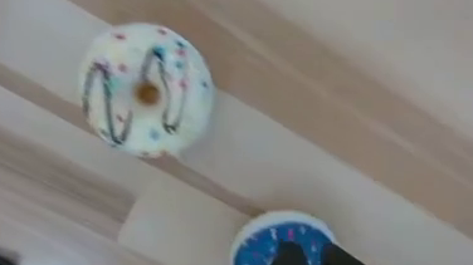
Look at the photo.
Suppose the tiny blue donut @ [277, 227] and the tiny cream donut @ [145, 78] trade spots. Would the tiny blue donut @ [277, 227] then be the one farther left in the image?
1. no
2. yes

2

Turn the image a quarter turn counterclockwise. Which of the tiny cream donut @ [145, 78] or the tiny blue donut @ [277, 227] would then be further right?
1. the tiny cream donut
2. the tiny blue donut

2

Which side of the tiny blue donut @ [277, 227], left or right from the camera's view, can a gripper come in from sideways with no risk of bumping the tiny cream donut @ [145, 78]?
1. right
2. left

1

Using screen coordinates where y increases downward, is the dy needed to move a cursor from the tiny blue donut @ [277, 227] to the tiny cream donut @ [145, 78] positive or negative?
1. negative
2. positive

1

